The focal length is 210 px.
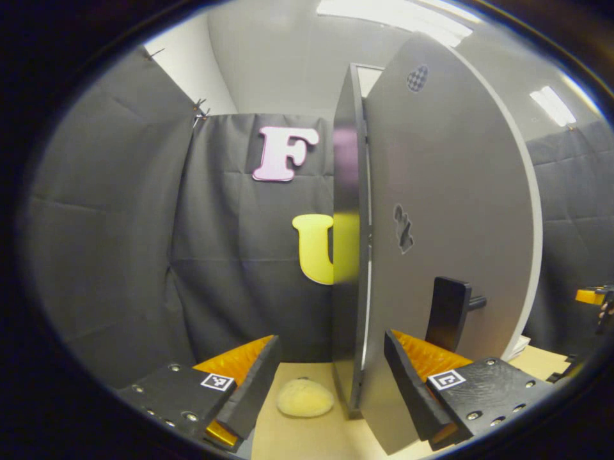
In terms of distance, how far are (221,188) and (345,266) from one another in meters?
0.64

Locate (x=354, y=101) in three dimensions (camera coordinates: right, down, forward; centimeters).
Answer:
(8.5, -29.0, 32.3)

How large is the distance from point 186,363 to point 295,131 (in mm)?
1256

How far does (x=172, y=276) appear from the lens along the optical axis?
0.65m

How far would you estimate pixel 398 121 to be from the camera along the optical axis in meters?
0.23

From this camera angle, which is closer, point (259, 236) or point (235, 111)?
point (259, 236)

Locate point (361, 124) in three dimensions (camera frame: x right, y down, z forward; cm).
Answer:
(9.2, -21.8, 31.7)

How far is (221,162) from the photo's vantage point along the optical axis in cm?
81.0

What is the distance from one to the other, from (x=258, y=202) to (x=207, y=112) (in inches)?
29.22

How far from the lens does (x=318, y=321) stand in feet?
2.42

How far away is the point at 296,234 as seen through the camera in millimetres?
805

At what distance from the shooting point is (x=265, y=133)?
87.6 cm

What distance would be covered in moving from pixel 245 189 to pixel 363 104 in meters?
0.61

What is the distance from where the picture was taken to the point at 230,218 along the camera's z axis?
76.4 centimetres

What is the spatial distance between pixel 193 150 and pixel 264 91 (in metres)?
1.84

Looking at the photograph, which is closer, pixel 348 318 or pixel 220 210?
pixel 348 318

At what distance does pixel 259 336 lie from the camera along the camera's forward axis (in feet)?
2.26

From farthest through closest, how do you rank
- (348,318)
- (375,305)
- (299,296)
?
(299,296)
(348,318)
(375,305)

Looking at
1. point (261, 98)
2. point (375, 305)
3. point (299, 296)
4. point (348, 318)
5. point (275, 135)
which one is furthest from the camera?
point (261, 98)

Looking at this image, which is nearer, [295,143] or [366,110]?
[366,110]

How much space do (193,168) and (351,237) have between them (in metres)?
0.79

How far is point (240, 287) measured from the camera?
71.4 centimetres

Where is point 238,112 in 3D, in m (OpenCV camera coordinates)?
(-0.994, -1.834, 2.281)
